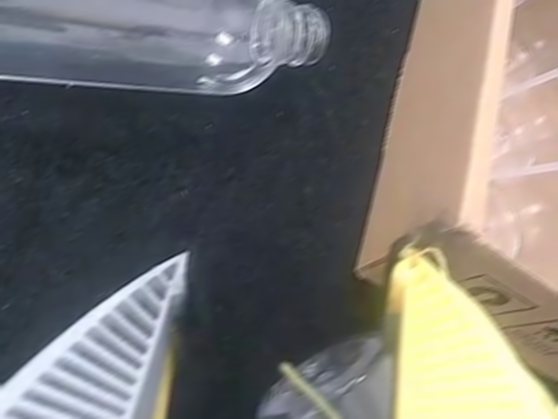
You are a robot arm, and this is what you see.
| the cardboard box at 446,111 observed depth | 202mm |
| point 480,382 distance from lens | 92mm |
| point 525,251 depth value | 254mm |
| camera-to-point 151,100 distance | 189mm |
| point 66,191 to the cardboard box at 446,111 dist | 120mm |
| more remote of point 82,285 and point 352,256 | Point 352,256 |
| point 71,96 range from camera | 177mm |
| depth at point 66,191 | 168mm |
